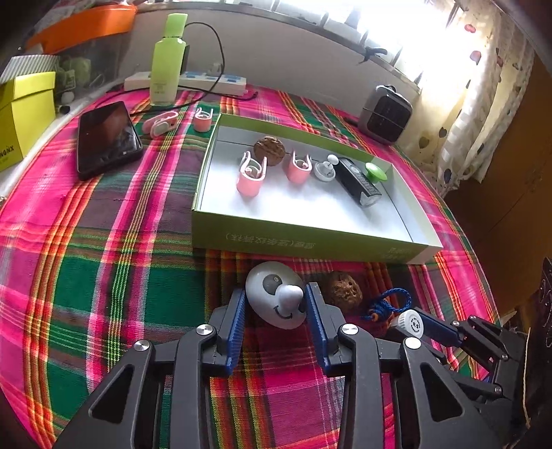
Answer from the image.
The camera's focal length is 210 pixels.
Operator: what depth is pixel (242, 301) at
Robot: 100 millimetres or so.
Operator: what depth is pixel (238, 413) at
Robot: 83 millimetres or so.
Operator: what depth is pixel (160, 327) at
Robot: 99 millimetres or so.
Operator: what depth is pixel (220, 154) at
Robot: 201 millimetres or so.
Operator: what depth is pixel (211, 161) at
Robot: 190 millimetres or so.
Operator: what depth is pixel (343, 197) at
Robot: 222 millimetres or so.
